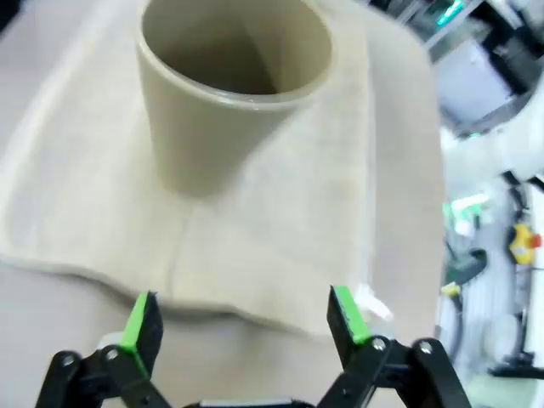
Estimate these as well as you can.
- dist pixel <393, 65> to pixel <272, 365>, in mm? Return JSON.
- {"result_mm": 423}
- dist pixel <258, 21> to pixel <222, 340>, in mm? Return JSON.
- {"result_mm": 231}
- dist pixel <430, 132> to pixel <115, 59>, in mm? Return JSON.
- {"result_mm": 404}
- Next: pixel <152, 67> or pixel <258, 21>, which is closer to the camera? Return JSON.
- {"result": "pixel <152, 67>"}
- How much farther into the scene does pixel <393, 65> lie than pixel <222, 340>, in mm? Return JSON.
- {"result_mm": 161}
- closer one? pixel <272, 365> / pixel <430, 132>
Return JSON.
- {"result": "pixel <272, 365>"}
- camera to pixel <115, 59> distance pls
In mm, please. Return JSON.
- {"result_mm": 250}
